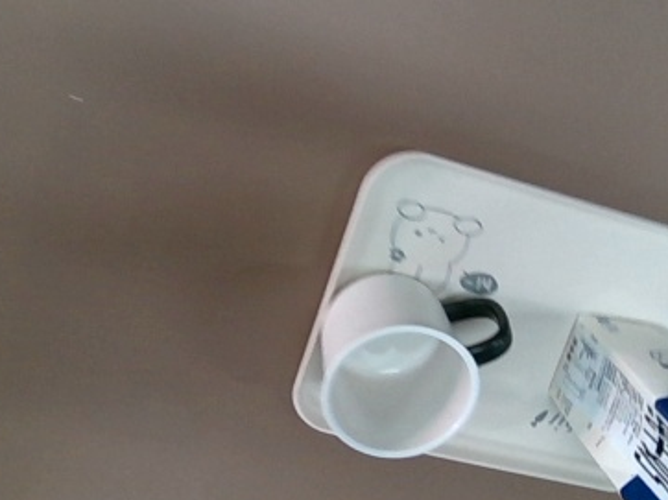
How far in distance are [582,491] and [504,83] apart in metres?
0.344

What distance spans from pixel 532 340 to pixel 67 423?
344 mm

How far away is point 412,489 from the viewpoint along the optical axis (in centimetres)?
56.6

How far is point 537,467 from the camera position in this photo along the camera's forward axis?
560mm

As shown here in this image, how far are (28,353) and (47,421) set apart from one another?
0.189 ft

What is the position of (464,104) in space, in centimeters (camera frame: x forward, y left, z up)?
(45.0, -8.2, 9.1)

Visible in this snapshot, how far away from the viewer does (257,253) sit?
1.569 ft

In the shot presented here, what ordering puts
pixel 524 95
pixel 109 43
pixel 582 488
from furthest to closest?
pixel 582 488 → pixel 524 95 → pixel 109 43

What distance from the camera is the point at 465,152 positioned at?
46.3cm

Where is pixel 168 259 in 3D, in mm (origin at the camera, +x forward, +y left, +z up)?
(475, 110, -6)

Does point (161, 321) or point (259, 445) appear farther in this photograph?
point (259, 445)

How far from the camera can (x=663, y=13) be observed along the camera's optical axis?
1.436ft

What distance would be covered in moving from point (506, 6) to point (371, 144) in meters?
0.115

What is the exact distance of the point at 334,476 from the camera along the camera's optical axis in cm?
55.5

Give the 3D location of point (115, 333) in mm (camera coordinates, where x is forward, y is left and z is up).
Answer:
(492, 151, -57)

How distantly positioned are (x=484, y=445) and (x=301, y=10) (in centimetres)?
34.9

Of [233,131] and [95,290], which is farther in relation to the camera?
[95,290]

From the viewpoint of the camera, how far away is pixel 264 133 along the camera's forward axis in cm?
44.7

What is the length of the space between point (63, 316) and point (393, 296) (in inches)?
8.81

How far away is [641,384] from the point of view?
0.435m

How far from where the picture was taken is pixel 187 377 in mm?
510

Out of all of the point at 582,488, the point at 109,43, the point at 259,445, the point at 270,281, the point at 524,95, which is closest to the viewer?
the point at 109,43

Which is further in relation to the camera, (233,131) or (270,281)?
(270,281)
